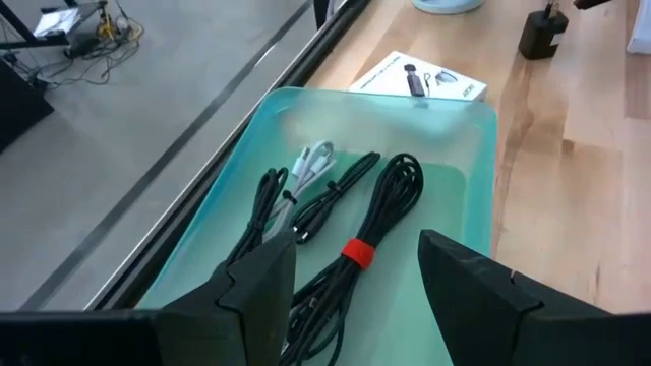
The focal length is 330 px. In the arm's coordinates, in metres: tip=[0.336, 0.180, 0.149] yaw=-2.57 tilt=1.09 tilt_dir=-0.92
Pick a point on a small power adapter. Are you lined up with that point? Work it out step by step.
Small power adapter: at (545, 25)
Spot straight below the gripper: (380, 361)
Gap right in the picture ≈ 0.206 m
Gap up in the picture ≈ 0.292 m
Picture right, in the arm's axes = (cos(yaw), sin(yaw)) = (cos(-2.57), sin(-2.57)) = (-0.841, -0.541)
Picture up, in the arm's axes = (-sin(yaw), cos(yaw)) = (0.541, -0.841)
Move = gap right × picture right + gap up × picture up = 0.206 × (-0.841, -0.541) + 0.292 × (0.541, -0.841) = (-0.015, -0.357) m
New position = tip + move = (0.336, 0.180) + (-0.015, -0.357) = (0.321, -0.177) m
Length of the move = √((-0.015)² + (-0.357)²) = 0.357 m
Lined up (within 0.02 m)? 0.357 ≥ 0.02, so no
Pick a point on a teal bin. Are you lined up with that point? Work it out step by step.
Teal bin: at (441, 130)
Spot straight below the gripper: (380, 361)
Gap right in the picture ≈ 0.072 m
Gap up in the picture ≈ 0.164 m
Picture right, in the arm's axes = (cos(yaw), sin(yaw)) = (cos(-2.57), sin(-2.57)) = (-0.841, -0.541)
Picture up, in the arm's axes = (-sin(yaw), cos(yaw)) = (0.541, -0.841)
Move = gap right × picture right + gap up × picture up = 0.072 × (-0.841, -0.541) + 0.164 × (0.541, -0.841) = (0.028, -0.177) m
New position = tip + move = (0.336, 0.180) + (0.028, -0.177) = (0.364, 0.003) m
Length of the move = √(0.028² + (-0.177)²) = 0.179 m
Lined up (within 0.02 m)? 0.179 ≥ 0.02, so no
